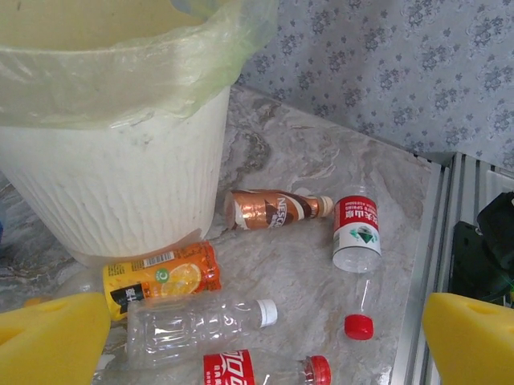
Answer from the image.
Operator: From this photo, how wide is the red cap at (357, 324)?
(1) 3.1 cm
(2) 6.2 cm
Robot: (1) 3.1 cm
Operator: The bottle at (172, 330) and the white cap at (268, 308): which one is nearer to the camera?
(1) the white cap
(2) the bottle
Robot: (2) the bottle
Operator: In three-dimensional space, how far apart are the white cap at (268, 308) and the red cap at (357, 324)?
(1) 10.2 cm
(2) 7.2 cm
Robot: (1) 10.2 cm
